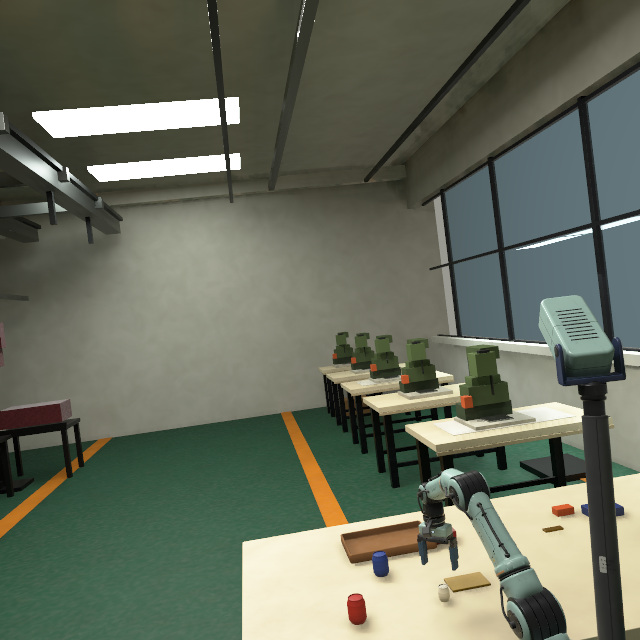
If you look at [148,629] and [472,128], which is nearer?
[148,629]

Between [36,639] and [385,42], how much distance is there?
5.549 meters

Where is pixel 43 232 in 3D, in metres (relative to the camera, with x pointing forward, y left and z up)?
(9.859, 4.707, 1.490)

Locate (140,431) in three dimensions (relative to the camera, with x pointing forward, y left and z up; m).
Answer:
(10.067, 3.120, -1.938)

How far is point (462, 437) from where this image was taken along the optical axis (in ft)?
12.680

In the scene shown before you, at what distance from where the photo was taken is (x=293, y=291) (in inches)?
410.14

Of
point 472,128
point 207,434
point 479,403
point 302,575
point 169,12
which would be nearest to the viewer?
point 302,575

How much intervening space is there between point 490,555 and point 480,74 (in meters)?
6.443

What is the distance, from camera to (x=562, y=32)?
5358mm

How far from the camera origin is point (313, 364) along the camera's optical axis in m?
10.464

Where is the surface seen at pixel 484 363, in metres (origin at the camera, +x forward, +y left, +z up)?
(4.056, -1.152, -0.305)

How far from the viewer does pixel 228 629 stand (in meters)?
3.295

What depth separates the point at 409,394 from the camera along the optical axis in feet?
18.602

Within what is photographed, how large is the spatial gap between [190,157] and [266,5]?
4.189 m

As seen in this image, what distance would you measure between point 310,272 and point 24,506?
5898 mm

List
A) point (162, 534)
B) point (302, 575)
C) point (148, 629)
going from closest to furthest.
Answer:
point (302, 575), point (148, 629), point (162, 534)

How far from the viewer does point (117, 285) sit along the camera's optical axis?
1001.8 cm

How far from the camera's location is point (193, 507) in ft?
18.347

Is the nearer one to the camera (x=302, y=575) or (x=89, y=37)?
(x=302, y=575)

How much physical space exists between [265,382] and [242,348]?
734 millimetres

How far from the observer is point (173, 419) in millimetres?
10141

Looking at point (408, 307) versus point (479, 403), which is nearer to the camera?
point (479, 403)

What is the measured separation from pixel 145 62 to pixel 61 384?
6.362 m
